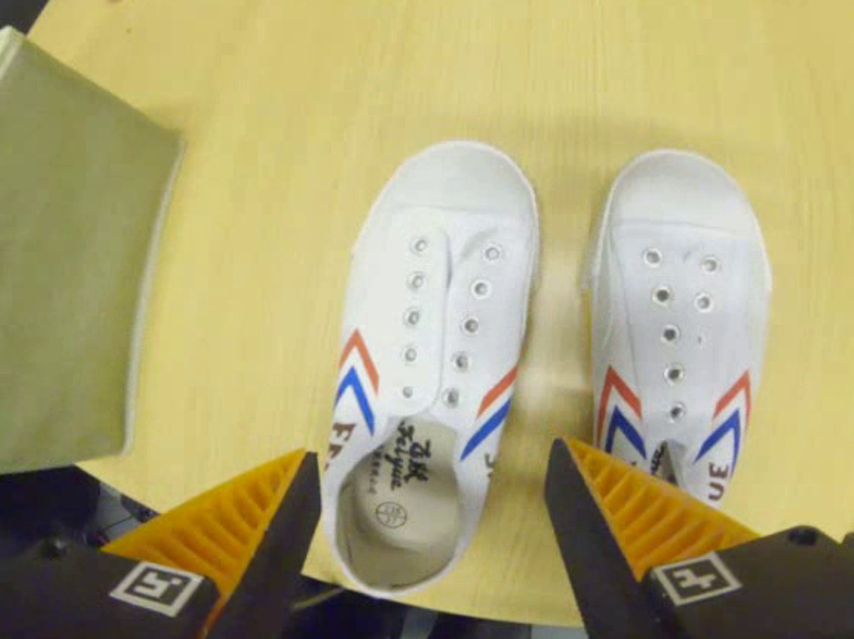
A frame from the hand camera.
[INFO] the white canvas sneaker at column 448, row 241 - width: 0.076 metres
